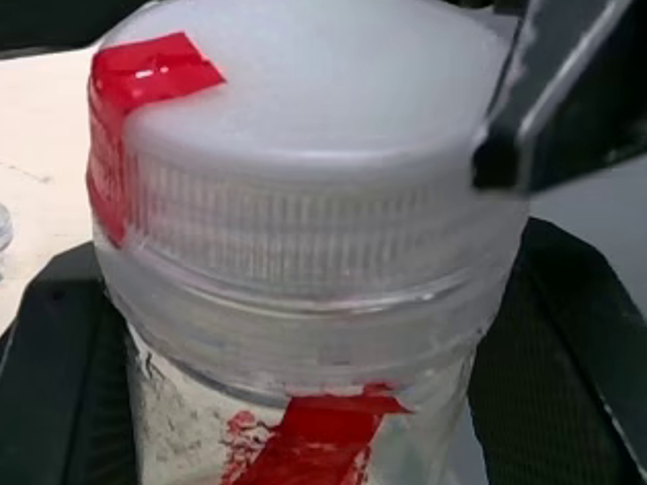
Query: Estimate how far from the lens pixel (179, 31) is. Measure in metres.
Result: 0.066
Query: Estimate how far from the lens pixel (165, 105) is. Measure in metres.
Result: 0.057
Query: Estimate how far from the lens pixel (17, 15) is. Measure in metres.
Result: 0.076
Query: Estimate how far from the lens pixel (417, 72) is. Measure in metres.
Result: 0.065
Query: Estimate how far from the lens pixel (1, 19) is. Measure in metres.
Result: 0.074
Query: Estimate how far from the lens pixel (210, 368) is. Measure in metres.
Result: 0.064
